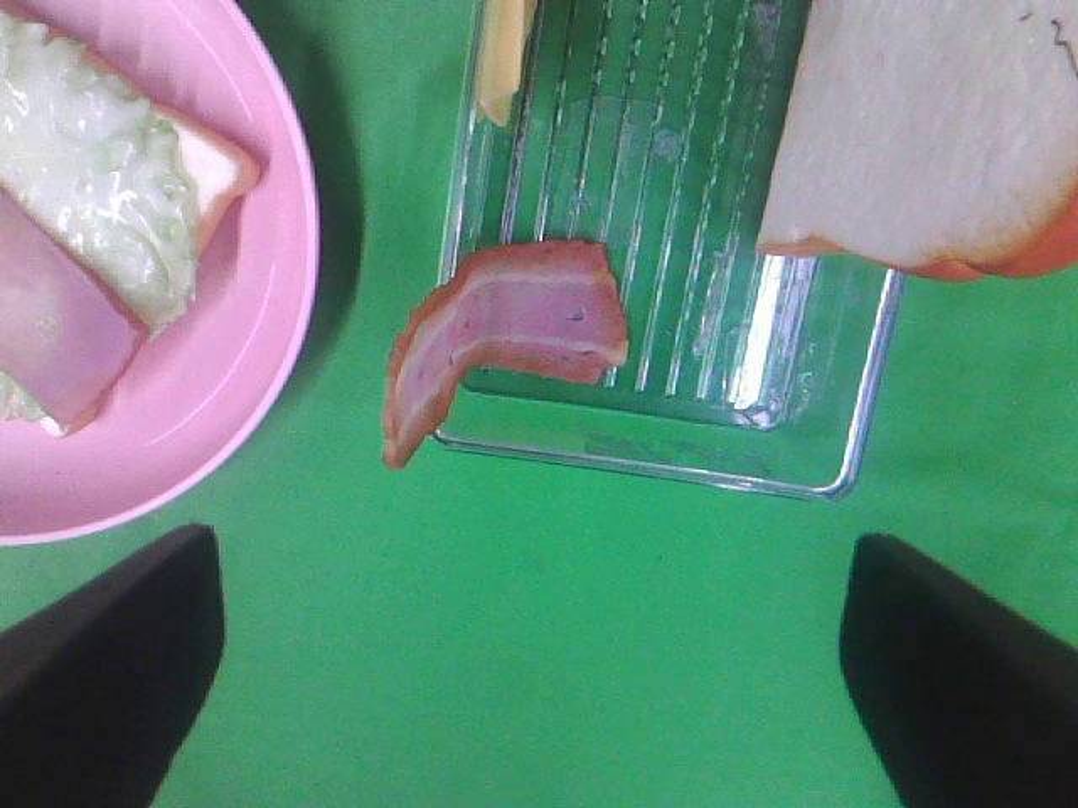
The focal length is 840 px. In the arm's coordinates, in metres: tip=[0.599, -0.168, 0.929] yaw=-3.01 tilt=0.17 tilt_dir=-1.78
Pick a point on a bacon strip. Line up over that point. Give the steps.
Bacon strip: at (526, 307)
Going straight down, the gripper lands at: (500, 367)
Error right in the picture ≈ 0.009 m
Error up in the picture ≈ 0.021 m
Picture right, in the arm's axes = (cos(yaw), sin(yaw)) = (cos(-3.01), sin(-3.01)) = (-0.991, -0.131)
Picture up, in the arm's axes = (-sin(yaw), cos(yaw)) = (0.131, -0.991)
Move = error right · picture right + error up · picture up = 0.009 · (-0.991, -0.131) + 0.021 · (0.131, -0.991) = (-0.006, -0.022) m
New position = tip + move = (0.599, -0.168) + (-0.006, -0.022) = (0.593, -0.190) m
Distance to move = √((-0.006)² + (-0.022)²) = 0.023 m
Lined up already (within 0.02 m)? 0.023 ≥ 0.02, so no
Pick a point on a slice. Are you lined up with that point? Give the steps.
Slice: at (927, 160)
Going straight down, the gripper lands at: (500, 367)
Error right in the picture ≈ 0.097 m
Error up in the picture ≈ 0.065 m
Picture right, in the arm's axes = (cos(yaw), sin(yaw)) = (cos(-3.01), sin(-3.01)) = (-0.991, -0.131)
Picture up, in the arm's axes = (-sin(yaw), cos(yaw)) = (0.131, -0.991)
Move = error right · picture right + error up · picture up = 0.097 · (-0.991, -0.131) + 0.065 · (0.131, -0.991) = (-0.088, -0.077) m
New position = tip + move = (0.599, -0.168) + (-0.088, -0.077) = (0.511, -0.245) m
Distance to move = √((-0.088)² + (-0.077)²) = 0.117 m
Lined up (within 0.02 m)? 0.117 ≥ 0.02, so no
